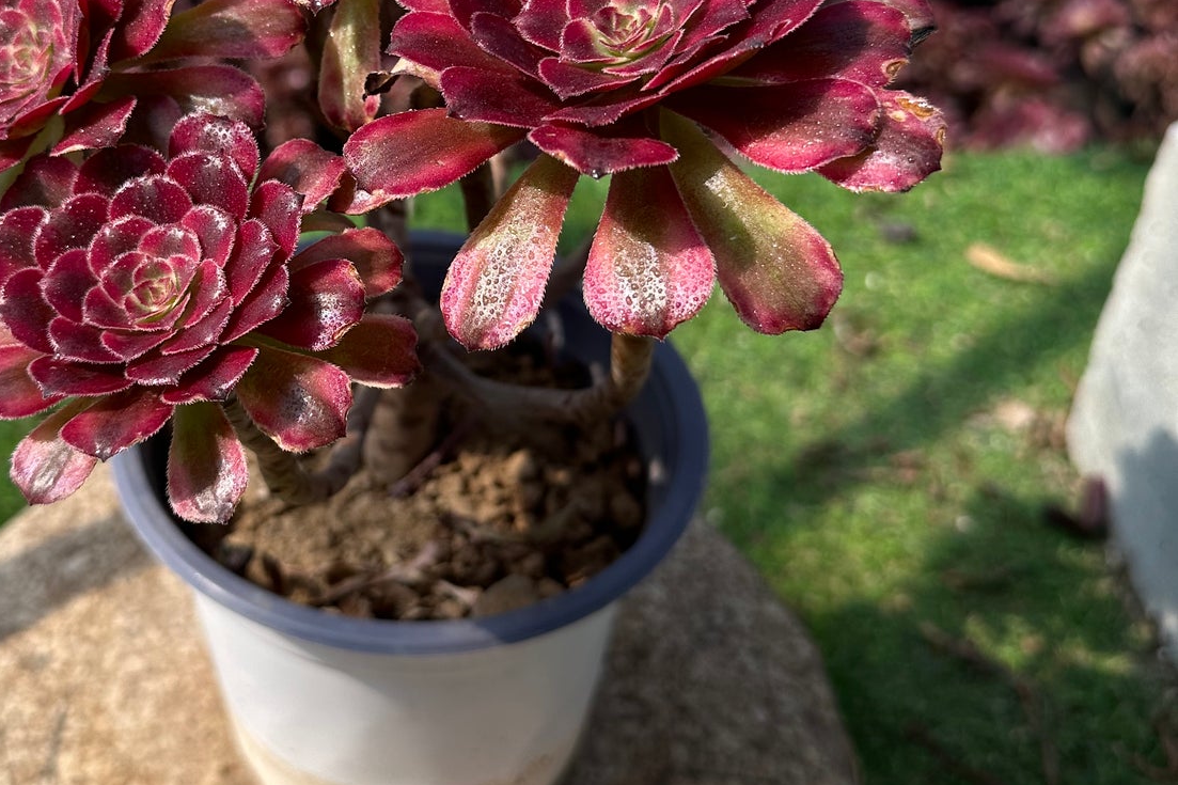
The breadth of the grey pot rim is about 13.5 cm.
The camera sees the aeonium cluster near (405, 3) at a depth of 36.2 cm.
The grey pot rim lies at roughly 43.8 cm from the camera.
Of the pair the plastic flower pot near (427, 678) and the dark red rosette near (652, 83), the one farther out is the plastic flower pot.
